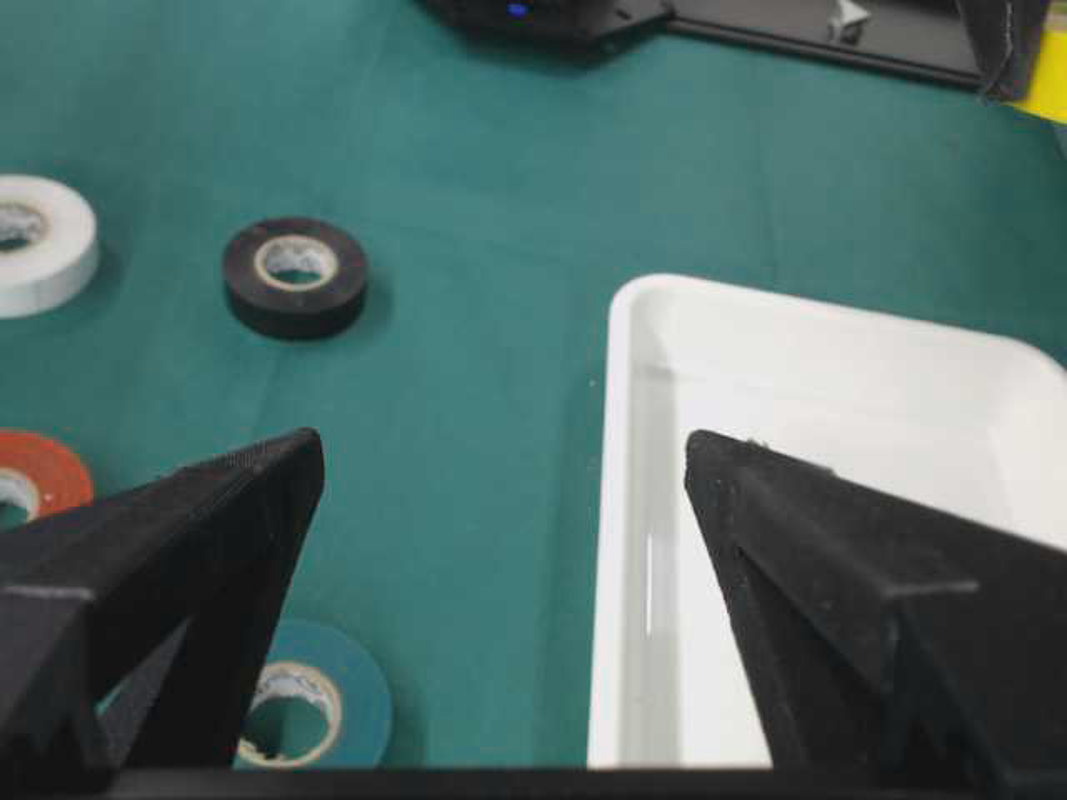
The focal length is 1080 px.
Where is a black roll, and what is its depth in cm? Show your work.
Position in the image: (312, 307)
Endpoints: (225, 279), (367, 279)
Apparent size = 367 − 225 = 142 px
True size ≈ 6.2 cm
Distance = focal length × true size / apparent size = 1080 × 6.2 / 142 = 47.2 cm
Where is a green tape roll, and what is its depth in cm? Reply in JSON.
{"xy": [320, 704], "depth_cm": 36.8}
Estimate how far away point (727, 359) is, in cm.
51.0
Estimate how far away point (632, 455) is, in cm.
43.6
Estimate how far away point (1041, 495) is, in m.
0.480
